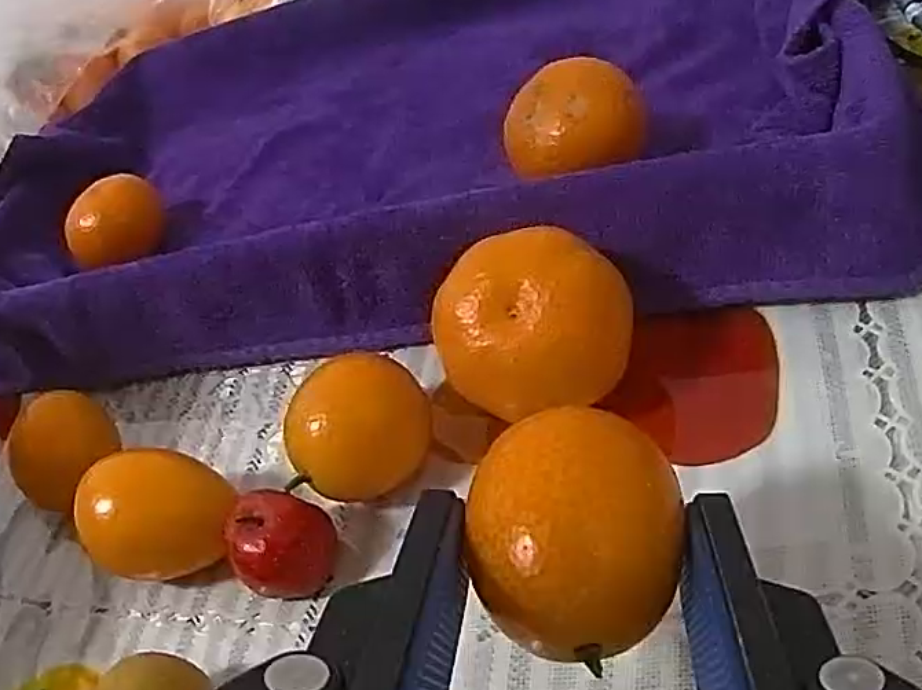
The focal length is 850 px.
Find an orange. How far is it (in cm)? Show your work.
Pixel: (575, 499)
Opposite edges: (466, 522), (682, 549)
Span in pixels = √((682 − 466)² + (549 − 522)²) = 218 px
Physical span ≈ 2.8 cm
Distance = focal length × physical span ÷ span in pixels = 850 × 2.8 ÷ 218 = 10.9 cm
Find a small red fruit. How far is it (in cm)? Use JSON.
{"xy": [278, 536], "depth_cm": 16.2}
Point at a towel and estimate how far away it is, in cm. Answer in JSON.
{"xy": [324, 146], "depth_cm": 31.9}
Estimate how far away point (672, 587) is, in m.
0.107
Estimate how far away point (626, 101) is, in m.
0.232
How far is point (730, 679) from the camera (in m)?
0.079
